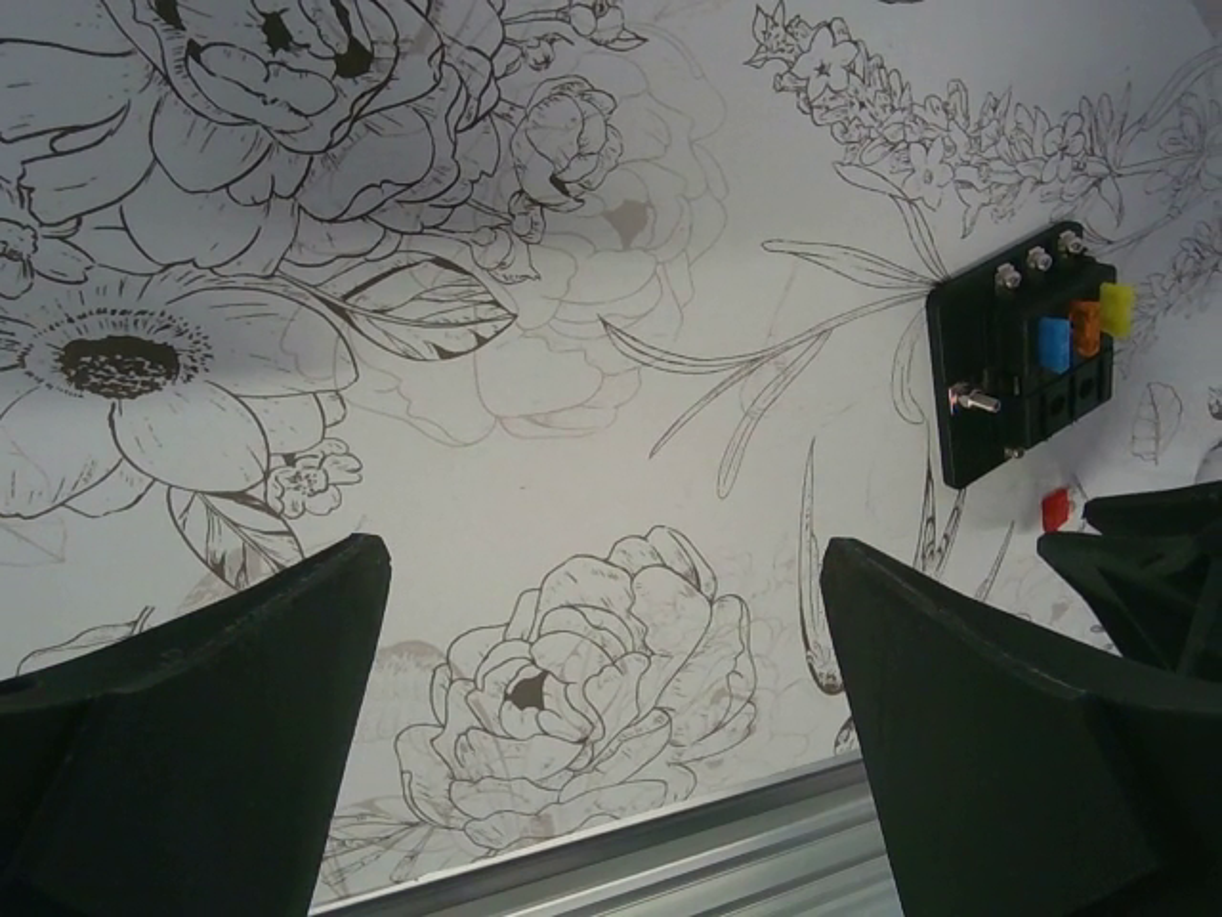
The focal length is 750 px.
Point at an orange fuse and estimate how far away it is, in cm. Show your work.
Pixel: (1083, 314)
Edges: (1085, 302), (1085, 356)
Apparent size = 356 - 302 = 54 px
Physical size ≈ 1.9 cm
Distance from the camera = focal length * physical size / apparent size = 750 * 1.9 / 54 = 26.4 cm
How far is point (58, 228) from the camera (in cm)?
15.5
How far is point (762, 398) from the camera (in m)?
0.247
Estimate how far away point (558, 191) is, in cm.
19.5
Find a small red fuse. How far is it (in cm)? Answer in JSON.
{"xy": [1054, 507], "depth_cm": 33.7}
